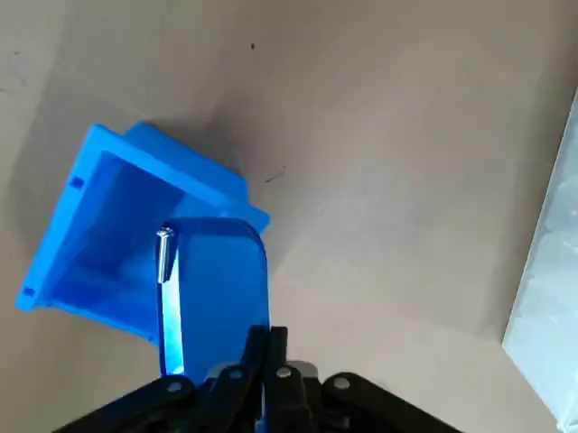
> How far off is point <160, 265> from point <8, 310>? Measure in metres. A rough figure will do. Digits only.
0.26
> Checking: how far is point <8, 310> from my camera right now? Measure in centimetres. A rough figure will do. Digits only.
32
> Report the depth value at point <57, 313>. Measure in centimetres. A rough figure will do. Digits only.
33
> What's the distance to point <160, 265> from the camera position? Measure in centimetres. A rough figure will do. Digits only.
17
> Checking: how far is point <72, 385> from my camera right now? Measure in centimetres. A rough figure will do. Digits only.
38
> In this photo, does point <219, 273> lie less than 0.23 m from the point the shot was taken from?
Yes.
